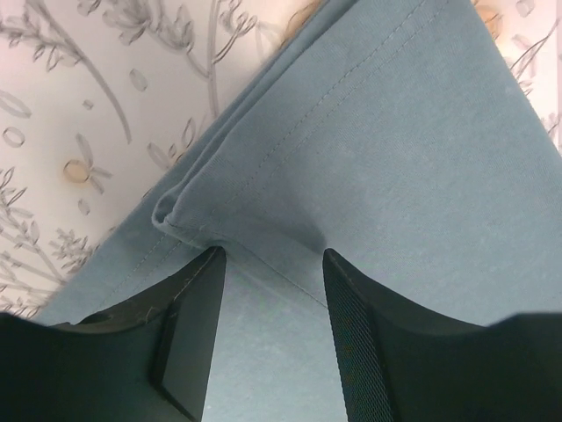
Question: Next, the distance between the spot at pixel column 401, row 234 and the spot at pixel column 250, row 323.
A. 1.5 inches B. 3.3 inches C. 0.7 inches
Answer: B

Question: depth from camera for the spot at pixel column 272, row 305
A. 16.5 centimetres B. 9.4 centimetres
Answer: A

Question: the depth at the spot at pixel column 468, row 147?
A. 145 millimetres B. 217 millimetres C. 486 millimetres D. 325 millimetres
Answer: A

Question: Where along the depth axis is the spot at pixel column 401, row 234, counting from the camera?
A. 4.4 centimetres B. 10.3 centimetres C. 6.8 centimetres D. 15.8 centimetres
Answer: D

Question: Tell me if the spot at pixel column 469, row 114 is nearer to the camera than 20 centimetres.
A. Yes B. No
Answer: A

